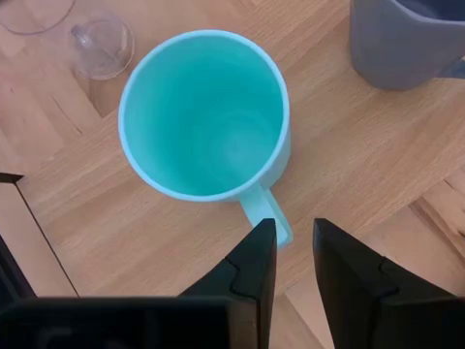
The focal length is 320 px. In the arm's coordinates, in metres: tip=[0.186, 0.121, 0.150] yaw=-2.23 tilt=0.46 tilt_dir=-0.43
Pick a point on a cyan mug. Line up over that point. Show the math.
Cyan mug: at (205, 132)
Going straight down, the gripper lands at: (304, 216)
Error right in the image ≈ -0.071 m
Error up in the image ≈ 0.061 m
Image right, in the arm's axes = (cos(yaw), sin(yaw)) = (cos(-2.23), sin(-2.23)) = (-0.612, -0.790)
Image up, in the arm's axes = (-sin(yaw), cos(yaw)) = (0.790, -0.612)
Move = error right × image right + error up × image up = -0.071 × (-0.612, -0.790) + 0.061 × (0.790, -0.612) = (0.092, 0.019) m
Target = tip + move = (0.186, 0.121) + (0.092, 0.019) = (0.278, 0.140) m
Distance to move = √(0.092² + 0.019²) = 0.094 m
Lined up to begin with (within 0.02 m)? 0.094 ≥ 0.02, so no
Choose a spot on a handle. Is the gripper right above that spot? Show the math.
Handle: at (259, 204)
Going straight down, the gripper lands at: (304, 216)
Error right in the image ≈ -0.022 m
Error up in the image ≈ 0.008 m
Image right, in the arm's axes = (cos(yaw), sin(yaw)) = (cos(-2.23), sin(-2.23)) = (-0.612, -0.790)
Image up, in the arm's axes = (-sin(yaw), cos(yaw)) = (0.790, -0.612)
Move = error right × image right + error up × image up = -0.022 × (-0.612, -0.790) + 0.008 × (0.790, -0.612) = (0.020, 0.012) m
Target = tip + move = (0.186, 0.121) + (0.020, 0.012) = (0.206, 0.133) m
Distance to move = √(0.020² + 0.012²) = 0.023 m
Lined up (within 0.02 m)? 0.023 ≥ 0.02, so no
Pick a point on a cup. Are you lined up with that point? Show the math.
Cup: at (414, 35)
Going straight down, the gripper lands at: (304, 216)
Error right in the image ≈ 0.053 m
Error up in the image ≈ 0.089 m
Image right, in the arm's axes = (cos(yaw), sin(yaw)) = (cos(-2.23), sin(-2.23)) = (-0.612, -0.790)
Image up, in the arm's axes = (-sin(yaw), cos(yaw)) = (0.790, -0.612)
Move = error right × image right + error up × image up = 0.053 × (-0.612, -0.790) + 0.089 × (0.790, -0.612) = (0.038, -0.096) m
Target = tip + move = (0.186, 0.121) + (0.038, -0.096) = (0.224, 0.025) m
Distance to move = √(0.038² + (-0.096)²) = 0.103 m
Lined up (within 0.02 m)? 0.103 ≥ 0.02, so no
